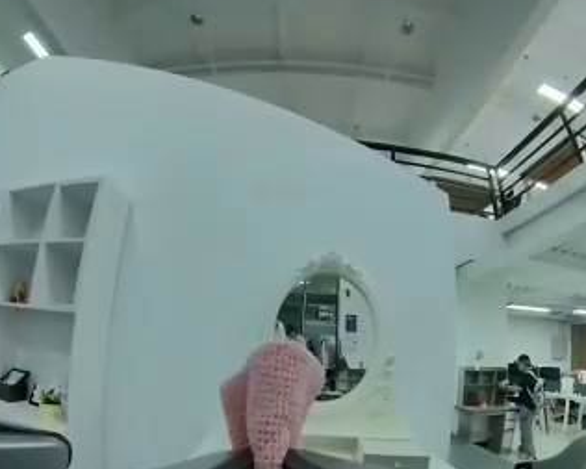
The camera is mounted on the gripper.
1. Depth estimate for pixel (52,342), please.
1.03 m
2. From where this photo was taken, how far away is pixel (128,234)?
1.36 m
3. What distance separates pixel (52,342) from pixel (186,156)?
1.20 m
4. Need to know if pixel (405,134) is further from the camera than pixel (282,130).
Yes
